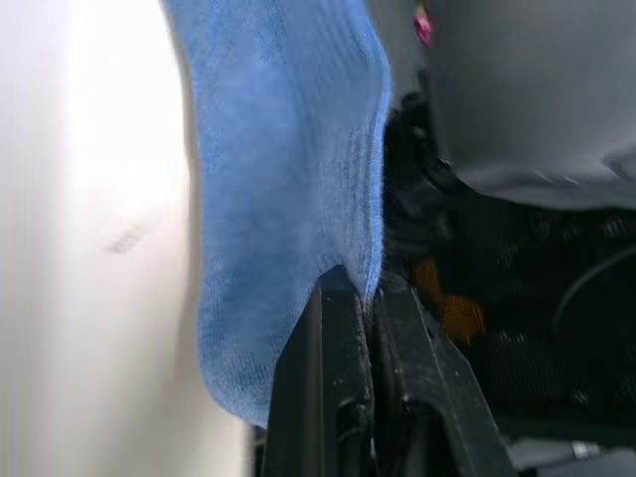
the spot at 162,92/the spot at 108,297 closer to camera - The spot at 108,297
the spot at 110,256/the spot at 278,320 closer to camera - The spot at 278,320
the spot at 283,48/the spot at 428,343 closer to camera - The spot at 428,343
the spot at 278,320 distance from the spot at 110,256 - 7 cm
lens-to-spot at 225,157 distance - 13 cm
